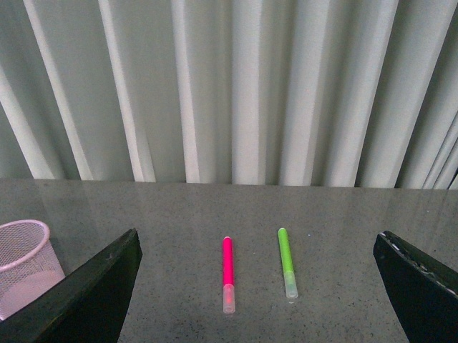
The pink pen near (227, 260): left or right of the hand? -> left
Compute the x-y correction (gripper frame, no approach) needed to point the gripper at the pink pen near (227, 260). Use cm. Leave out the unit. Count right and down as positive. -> (-1.1, 26.0)
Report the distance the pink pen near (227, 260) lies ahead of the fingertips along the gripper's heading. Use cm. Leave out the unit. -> 23.4
